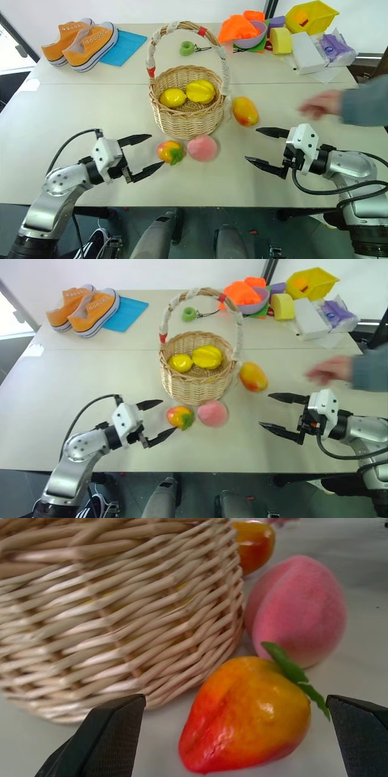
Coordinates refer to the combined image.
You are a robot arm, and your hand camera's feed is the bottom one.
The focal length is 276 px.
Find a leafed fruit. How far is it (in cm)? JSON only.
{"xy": [249, 711], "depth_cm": 12.6}
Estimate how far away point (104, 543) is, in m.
0.118
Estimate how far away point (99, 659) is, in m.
0.142
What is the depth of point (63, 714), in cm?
17.2
